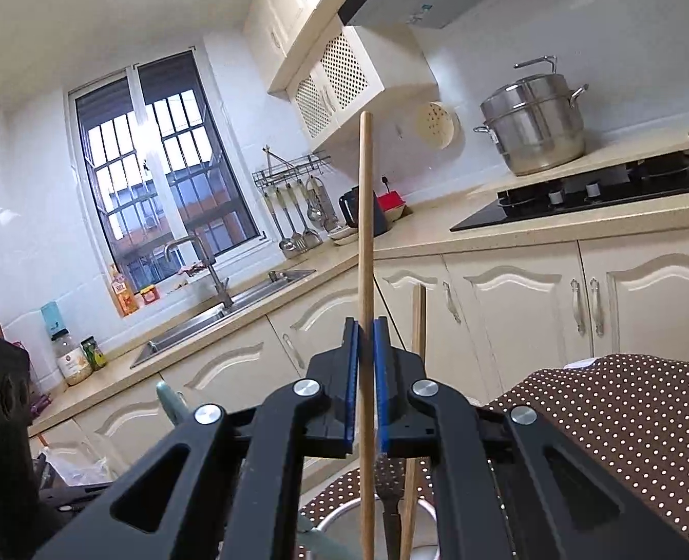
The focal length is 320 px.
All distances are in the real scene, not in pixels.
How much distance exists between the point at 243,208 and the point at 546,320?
148.8 cm

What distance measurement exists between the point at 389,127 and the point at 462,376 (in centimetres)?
123.3

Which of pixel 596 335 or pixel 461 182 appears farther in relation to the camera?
pixel 461 182

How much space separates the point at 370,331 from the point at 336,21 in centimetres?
135.2

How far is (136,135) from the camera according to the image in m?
1.29

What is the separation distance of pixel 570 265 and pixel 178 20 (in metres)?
2.03

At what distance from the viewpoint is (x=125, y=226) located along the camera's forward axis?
1.32 meters

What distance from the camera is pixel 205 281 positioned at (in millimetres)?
1423

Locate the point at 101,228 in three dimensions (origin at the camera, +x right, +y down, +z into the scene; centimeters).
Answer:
(-124.2, -21.5, 123.2)

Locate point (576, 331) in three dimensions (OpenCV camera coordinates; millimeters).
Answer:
(514, 131, 561)

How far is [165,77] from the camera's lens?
1.32m

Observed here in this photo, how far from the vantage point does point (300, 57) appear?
122.6 centimetres

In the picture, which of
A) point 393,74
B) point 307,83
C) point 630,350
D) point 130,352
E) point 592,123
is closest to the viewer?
point 630,350

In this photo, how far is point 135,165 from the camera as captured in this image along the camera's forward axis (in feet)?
4.34

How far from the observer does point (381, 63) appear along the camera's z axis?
3.219 ft

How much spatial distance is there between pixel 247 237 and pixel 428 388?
5.410 feet

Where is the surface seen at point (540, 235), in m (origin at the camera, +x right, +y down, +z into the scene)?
(0.396, -0.082, 0.545)

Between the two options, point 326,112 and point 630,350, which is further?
point 326,112

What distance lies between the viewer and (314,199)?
164.8 centimetres

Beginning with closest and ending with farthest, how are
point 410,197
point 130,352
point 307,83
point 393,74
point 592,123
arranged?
point 592,123 → point 393,74 → point 130,352 → point 307,83 → point 410,197

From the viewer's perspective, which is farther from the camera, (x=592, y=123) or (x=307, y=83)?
(x=307, y=83)

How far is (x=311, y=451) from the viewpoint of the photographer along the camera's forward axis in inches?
2.80

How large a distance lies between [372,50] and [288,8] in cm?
48.4
